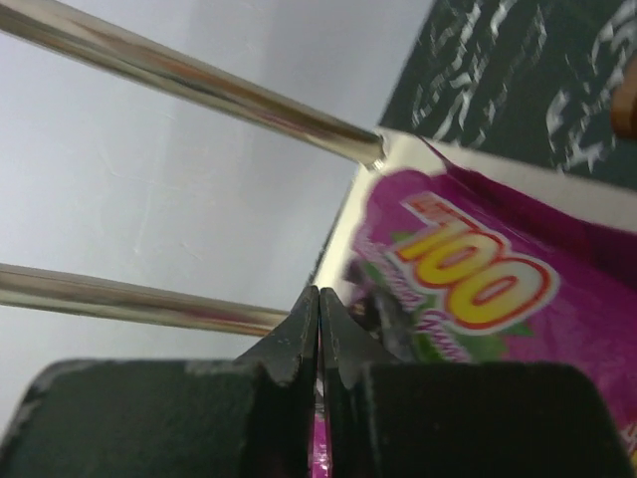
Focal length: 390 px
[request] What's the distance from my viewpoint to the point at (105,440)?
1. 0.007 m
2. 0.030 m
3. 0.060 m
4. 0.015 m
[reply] 2
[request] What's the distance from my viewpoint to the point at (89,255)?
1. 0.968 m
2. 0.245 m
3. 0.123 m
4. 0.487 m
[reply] 4
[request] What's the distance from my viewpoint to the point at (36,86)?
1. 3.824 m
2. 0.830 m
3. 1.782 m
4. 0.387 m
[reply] 4
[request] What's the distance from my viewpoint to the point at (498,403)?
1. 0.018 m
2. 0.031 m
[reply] 2
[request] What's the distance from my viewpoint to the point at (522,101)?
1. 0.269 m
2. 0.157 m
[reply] 1
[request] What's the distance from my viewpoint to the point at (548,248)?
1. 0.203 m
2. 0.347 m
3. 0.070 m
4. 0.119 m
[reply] 4
